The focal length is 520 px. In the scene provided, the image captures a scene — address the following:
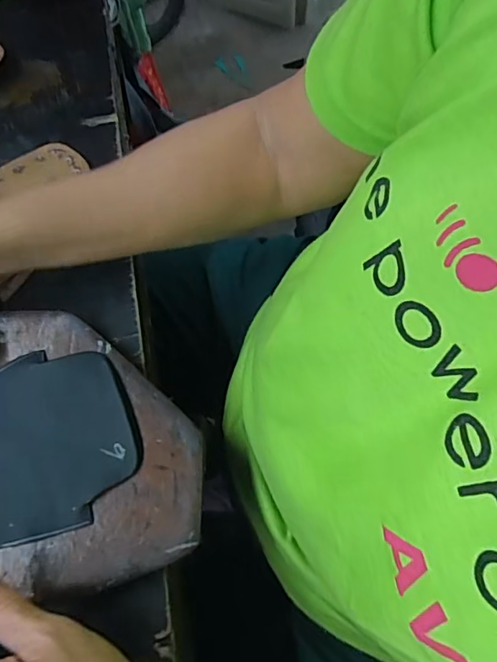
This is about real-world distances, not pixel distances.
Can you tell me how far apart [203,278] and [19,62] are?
0.266m

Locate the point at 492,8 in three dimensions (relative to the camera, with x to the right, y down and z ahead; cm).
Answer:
(8.2, -11.2, 17.4)

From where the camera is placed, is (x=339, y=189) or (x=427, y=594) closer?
(x=427, y=594)

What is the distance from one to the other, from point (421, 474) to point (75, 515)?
0.654ft

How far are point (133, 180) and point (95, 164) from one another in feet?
0.339

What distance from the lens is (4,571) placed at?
0.986 ft

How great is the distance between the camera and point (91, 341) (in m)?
0.345

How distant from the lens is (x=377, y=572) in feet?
0.825

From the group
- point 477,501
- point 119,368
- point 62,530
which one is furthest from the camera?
point 119,368

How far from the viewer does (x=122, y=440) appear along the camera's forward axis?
32.3cm

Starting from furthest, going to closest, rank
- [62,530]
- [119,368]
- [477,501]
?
[119,368] > [62,530] > [477,501]

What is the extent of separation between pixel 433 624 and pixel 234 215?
0.257 meters

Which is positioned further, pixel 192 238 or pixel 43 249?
pixel 192 238

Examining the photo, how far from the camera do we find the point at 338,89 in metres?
0.264

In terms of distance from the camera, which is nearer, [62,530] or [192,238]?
[62,530]

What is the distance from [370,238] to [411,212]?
2.3cm

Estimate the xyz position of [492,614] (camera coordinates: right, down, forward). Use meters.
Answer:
(0.083, 0.097, 0.197)

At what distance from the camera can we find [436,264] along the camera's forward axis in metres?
0.199

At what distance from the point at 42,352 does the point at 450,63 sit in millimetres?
286

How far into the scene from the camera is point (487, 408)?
0.665ft

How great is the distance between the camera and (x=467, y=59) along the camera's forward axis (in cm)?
18.7

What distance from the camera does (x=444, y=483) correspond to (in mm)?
215

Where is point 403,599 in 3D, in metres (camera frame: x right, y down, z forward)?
(0.063, 0.110, 0.234)
